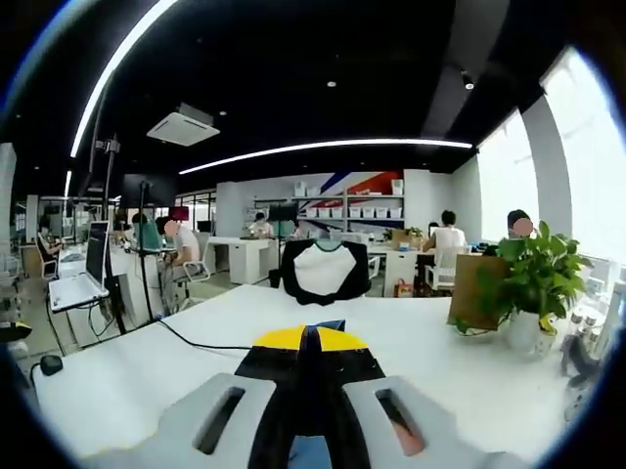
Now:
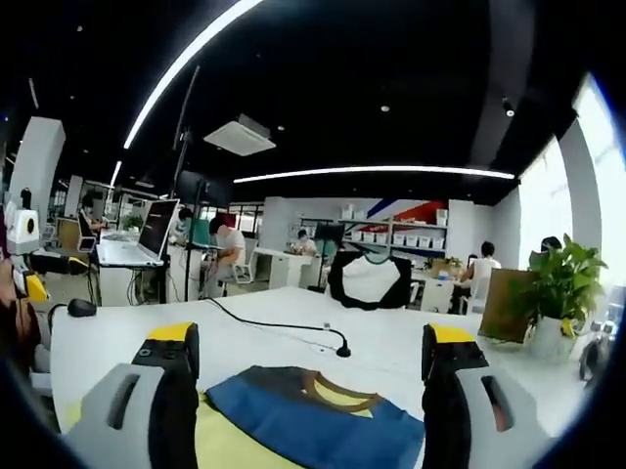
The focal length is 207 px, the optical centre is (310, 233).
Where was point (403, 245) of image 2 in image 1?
[360, 217]
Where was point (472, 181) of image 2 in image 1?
[428, 150]
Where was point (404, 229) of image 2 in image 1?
[359, 201]
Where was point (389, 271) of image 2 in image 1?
[344, 258]
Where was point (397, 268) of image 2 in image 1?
[352, 254]
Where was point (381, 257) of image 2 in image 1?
[334, 244]
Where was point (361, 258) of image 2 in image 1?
[312, 247]
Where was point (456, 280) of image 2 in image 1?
[418, 251]
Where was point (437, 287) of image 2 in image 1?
[400, 259]
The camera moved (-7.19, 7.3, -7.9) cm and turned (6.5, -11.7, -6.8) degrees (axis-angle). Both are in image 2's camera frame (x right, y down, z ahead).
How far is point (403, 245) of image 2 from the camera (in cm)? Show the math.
Same point in image 1: (360, 217)
Lens distortion: too large to triangulate
Depth: about 460.0 cm
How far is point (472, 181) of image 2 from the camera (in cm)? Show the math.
Same point in image 1: (428, 150)
Lens distortion: too large to triangulate
Depth: about 356.3 cm
